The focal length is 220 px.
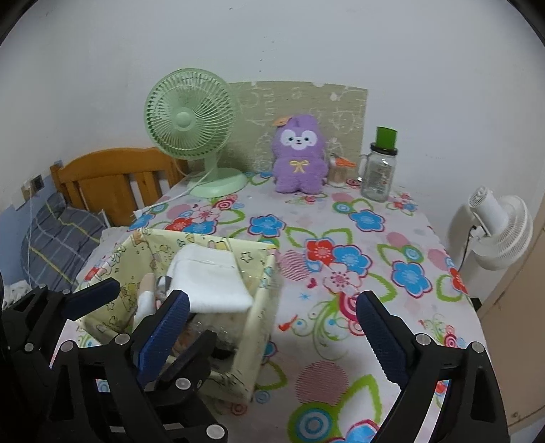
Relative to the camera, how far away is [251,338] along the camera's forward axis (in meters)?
0.150

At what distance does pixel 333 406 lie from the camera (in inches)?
6.43

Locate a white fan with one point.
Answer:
[499, 227]

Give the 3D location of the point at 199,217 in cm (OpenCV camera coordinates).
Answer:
(-16.3, -1.0, 47.5)

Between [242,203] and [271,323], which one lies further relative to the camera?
[242,203]

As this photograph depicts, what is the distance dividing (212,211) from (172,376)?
0.440 metres

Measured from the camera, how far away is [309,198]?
538 mm

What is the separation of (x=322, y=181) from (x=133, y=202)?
30.52 inches

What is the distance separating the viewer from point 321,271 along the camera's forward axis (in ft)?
1.095

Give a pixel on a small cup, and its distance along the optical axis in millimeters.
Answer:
[338,173], 574 millimeters

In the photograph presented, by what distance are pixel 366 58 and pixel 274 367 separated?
0.714 meters

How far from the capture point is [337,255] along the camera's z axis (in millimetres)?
365

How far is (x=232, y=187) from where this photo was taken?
572 mm

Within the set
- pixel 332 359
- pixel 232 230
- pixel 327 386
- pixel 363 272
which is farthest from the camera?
pixel 232 230

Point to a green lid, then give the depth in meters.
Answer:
(386, 138), 0.450 meters

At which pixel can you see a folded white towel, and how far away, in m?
[209, 279], 0.186 m

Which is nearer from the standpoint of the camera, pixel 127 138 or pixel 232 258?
pixel 232 258

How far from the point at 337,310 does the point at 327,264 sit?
0.296 feet

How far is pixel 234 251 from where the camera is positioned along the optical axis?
0.249m

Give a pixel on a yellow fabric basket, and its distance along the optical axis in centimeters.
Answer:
(261, 302), 17.8 centimeters

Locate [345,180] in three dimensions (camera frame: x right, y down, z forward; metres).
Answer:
(0.205, -0.117, 0.590)

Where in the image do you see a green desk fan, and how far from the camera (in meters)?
(189, 116), 0.397 meters

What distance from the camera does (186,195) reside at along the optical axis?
0.568 meters
